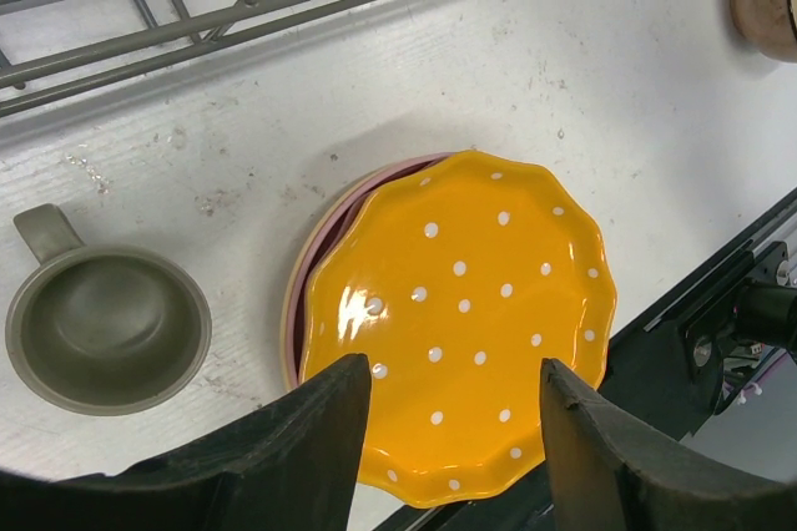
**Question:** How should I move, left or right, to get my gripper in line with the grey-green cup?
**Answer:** left

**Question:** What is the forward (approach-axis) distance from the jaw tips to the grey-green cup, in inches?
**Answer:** 2.6 inches

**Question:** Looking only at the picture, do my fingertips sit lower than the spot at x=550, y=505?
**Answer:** no

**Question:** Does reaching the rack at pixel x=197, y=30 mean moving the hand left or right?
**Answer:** left

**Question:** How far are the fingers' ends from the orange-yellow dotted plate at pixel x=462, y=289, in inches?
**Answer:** 6.0 inches

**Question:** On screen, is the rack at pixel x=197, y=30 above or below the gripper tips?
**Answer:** above

